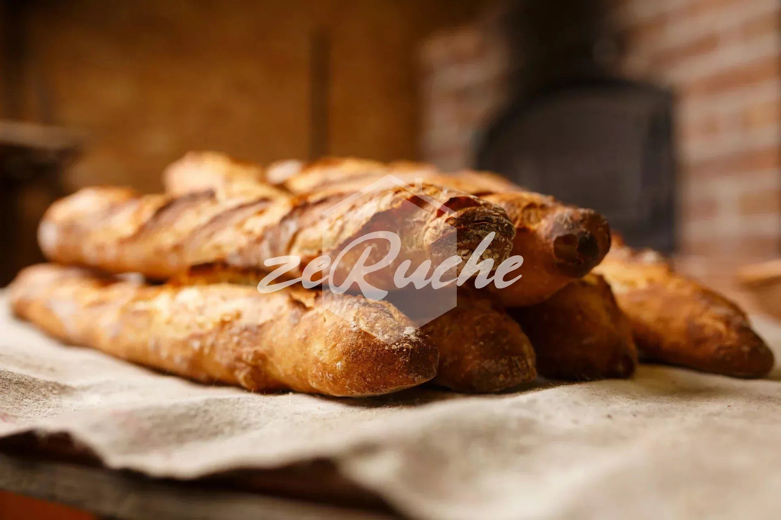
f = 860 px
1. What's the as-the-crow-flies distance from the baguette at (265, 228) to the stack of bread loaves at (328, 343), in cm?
9.5 cm.
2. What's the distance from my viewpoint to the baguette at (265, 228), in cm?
56.9 cm.
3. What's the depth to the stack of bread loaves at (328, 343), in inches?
20.7 in.
